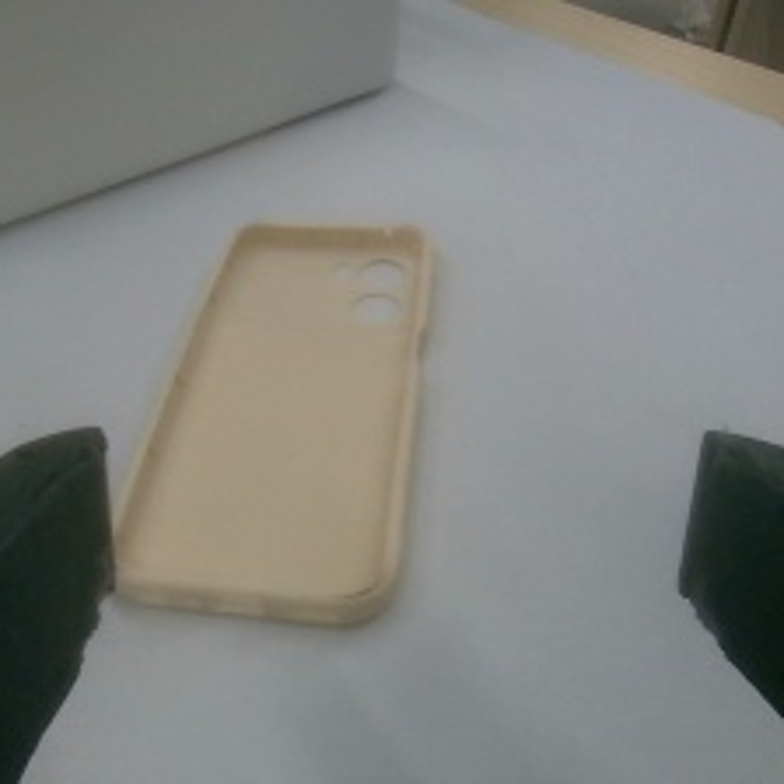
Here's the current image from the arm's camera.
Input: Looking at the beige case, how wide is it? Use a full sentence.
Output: The width of the beige case is 8.5 cm.
